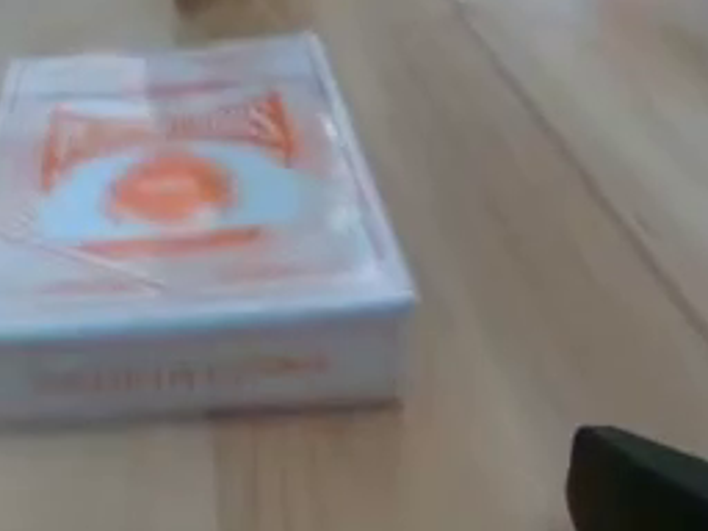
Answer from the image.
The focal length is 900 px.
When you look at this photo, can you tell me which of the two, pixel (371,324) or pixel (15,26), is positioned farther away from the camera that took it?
Pixel (15,26).
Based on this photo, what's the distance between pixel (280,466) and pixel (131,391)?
About 2.4 centimeters.
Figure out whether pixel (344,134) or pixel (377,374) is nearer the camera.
Pixel (377,374).
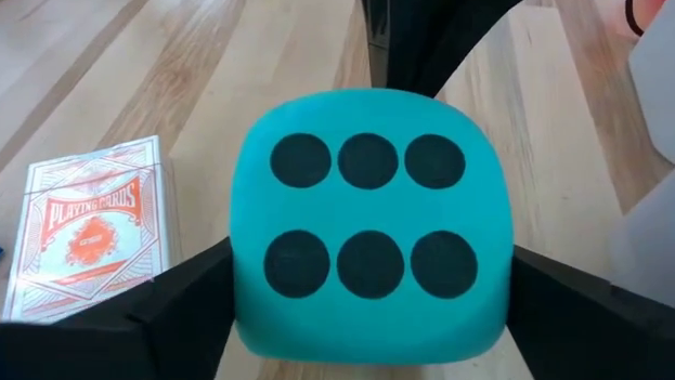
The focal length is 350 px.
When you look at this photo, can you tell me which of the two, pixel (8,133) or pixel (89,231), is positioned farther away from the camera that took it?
Pixel (8,133).
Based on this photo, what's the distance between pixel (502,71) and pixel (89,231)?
About 27.9 centimeters.
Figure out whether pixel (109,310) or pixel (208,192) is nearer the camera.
Pixel (109,310).
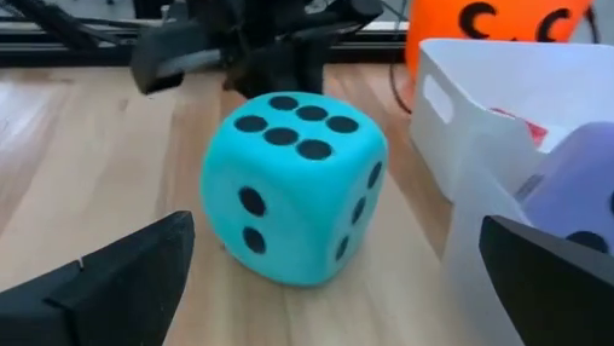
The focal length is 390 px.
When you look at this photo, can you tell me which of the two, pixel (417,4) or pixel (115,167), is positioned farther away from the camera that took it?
Pixel (417,4).
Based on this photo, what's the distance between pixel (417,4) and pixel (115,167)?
About 32.2 centimeters.
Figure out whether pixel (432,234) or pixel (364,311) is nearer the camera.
Pixel (364,311).
